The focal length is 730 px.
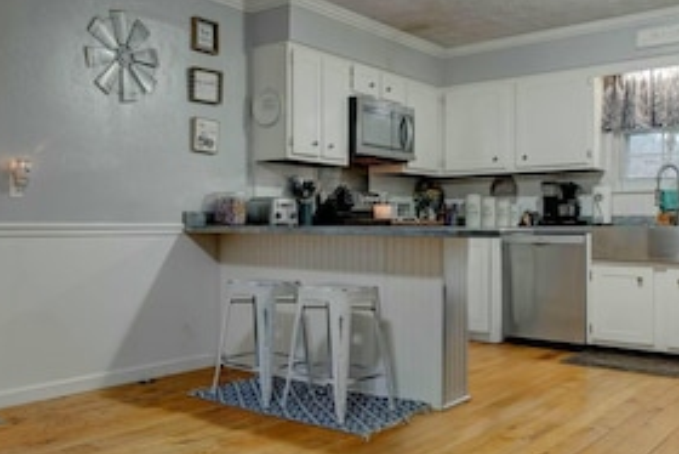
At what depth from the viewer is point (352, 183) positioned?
6.01m

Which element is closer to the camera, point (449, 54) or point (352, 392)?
point (352, 392)

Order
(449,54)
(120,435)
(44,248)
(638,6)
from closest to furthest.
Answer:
(120,435), (44,248), (638,6), (449,54)

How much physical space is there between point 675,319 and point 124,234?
3593 millimetres

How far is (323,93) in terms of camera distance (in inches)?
200

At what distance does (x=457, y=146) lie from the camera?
21.2 ft

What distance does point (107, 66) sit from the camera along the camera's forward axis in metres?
3.91

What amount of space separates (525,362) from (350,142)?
1.91 meters

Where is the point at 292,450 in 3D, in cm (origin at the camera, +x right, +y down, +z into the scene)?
(-20, 89, 292)

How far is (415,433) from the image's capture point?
322 cm

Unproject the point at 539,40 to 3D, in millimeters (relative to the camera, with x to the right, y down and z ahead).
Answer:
(1552, -1493, 6074)

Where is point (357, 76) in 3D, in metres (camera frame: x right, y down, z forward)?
(0.10, -1.11, 5.42)

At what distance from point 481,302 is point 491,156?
1256 millimetres

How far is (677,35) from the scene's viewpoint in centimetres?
547

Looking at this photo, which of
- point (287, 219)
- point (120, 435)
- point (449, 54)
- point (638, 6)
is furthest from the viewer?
point (449, 54)

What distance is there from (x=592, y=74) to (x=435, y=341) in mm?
3142

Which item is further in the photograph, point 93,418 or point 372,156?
point 372,156

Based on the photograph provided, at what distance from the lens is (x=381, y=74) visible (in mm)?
5688

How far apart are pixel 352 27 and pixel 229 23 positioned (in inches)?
40.9

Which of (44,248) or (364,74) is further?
(364,74)

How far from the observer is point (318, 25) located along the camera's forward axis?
507 centimetres

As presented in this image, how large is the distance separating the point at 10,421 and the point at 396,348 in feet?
6.24

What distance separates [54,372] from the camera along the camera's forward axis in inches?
143
